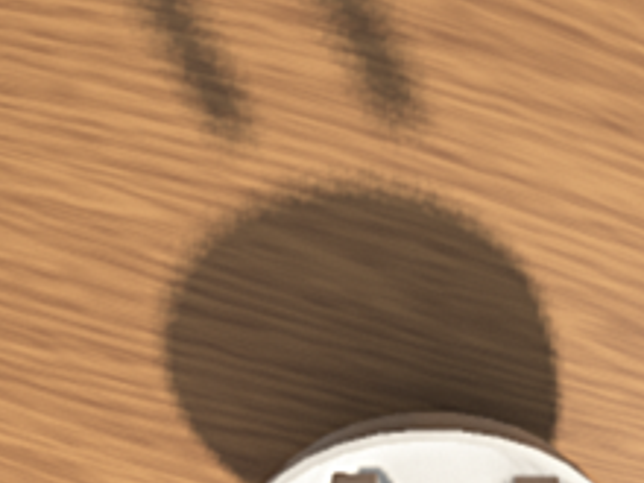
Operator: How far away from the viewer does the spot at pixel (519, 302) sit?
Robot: 15.8 centimetres
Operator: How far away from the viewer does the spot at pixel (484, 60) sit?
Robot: 13.7 centimetres
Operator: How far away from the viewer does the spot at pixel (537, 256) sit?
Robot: 15.2 centimetres
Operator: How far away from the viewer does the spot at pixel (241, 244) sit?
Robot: 16.1 centimetres
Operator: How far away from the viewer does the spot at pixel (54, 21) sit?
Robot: 14.5 centimetres
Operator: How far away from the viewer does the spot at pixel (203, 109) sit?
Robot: 15.0 centimetres
